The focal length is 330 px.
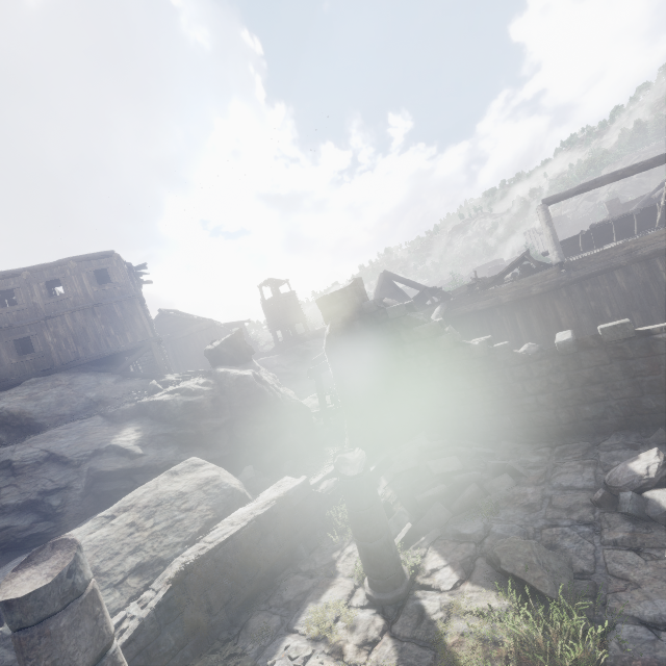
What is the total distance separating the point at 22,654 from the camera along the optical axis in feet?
7.64

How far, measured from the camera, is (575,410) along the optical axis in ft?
25.8

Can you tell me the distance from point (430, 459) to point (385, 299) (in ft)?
15.8

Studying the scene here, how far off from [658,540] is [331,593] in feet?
16.1

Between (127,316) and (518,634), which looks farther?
(127,316)

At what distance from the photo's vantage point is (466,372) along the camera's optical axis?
9.12 meters

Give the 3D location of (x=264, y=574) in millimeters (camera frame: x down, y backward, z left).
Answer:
(4689, -6453, 1321)

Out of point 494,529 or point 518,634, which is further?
point 494,529

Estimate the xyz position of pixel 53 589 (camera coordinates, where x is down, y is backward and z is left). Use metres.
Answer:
(1.83, -2.38, 1.99)

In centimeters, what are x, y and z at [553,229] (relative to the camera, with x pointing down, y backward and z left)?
(-455, -1462, -966)

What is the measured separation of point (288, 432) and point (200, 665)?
10.1m

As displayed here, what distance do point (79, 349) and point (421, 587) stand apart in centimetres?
2058

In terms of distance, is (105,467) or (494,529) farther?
(105,467)

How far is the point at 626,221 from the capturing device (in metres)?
16.9

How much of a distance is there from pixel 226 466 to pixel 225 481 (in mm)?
5192

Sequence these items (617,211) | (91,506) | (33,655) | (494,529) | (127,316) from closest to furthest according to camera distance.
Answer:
(33,655) < (494,529) < (91,506) < (127,316) < (617,211)

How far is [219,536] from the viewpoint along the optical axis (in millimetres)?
6289

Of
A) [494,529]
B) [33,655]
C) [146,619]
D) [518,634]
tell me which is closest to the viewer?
[33,655]

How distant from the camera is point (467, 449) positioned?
8312 millimetres

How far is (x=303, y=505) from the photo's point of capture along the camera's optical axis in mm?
7484

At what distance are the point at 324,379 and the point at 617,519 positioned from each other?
27.3 m

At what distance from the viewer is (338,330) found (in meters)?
10.2

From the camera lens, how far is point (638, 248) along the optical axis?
37.0ft
